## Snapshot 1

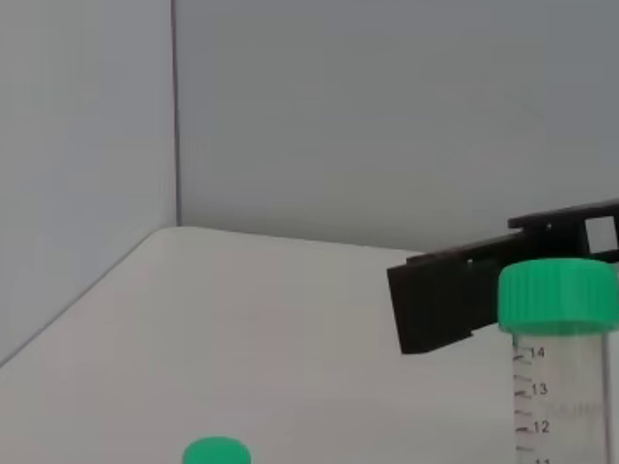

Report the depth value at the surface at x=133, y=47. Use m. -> 0.698 metres
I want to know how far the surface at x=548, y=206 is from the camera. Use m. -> 0.751 metres
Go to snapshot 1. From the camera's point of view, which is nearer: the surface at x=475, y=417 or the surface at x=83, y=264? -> The surface at x=475, y=417
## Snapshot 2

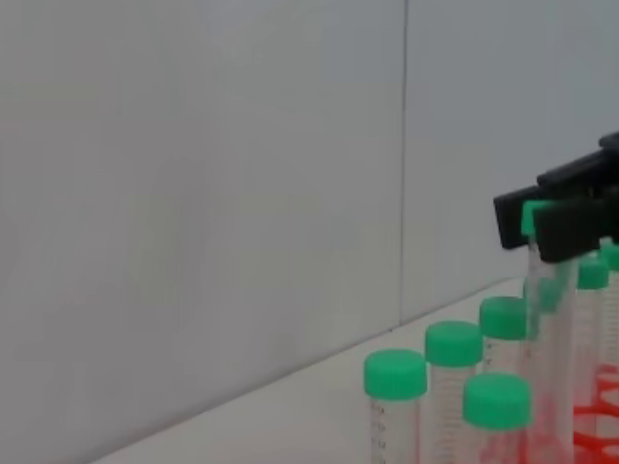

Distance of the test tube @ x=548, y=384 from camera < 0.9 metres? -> Yes
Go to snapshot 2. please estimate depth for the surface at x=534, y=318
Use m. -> 0.395 metres
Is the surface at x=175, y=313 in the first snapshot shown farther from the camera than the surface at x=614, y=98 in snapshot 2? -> No
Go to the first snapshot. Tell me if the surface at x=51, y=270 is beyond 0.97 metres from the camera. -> No
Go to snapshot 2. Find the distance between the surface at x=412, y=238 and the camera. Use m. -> 0.704 metres
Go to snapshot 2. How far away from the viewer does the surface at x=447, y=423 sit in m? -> 0.376 metres
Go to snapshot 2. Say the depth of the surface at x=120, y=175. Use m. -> 0.518 metres
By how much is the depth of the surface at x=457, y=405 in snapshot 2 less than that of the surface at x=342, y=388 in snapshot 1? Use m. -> 0.212 metres
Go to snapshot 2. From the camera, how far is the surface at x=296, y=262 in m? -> 0.623 metres
